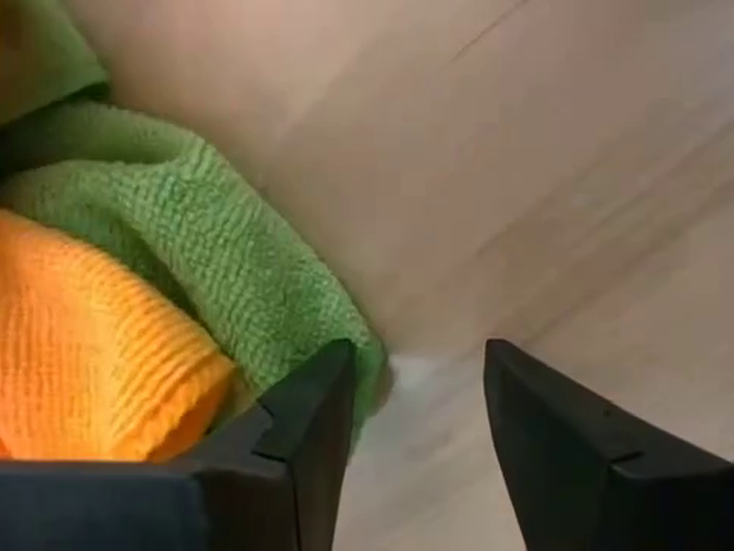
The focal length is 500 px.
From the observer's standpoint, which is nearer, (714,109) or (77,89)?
(714,109)

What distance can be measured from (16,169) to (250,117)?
0.054 metres

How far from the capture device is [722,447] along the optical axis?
96mm

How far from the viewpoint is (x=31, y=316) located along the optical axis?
0.318 ft

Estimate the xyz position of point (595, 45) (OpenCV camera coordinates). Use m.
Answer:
(0.039, -0.039, 0.083)

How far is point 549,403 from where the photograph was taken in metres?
0.074

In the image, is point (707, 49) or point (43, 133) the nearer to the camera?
point (707, 49)

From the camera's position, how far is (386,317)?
11.1cm

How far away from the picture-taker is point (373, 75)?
9.6 centimetres

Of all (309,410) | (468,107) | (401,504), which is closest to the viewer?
(309,410)

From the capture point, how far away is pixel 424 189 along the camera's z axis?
0.325ft

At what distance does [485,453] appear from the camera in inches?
4.47

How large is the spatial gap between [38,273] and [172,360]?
31mm

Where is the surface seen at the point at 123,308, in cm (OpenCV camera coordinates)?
(-4.6, 0.6, 9.5)

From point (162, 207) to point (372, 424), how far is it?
69 millimetres

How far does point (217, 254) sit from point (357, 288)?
0.100ft

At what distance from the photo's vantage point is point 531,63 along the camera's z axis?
0.086m
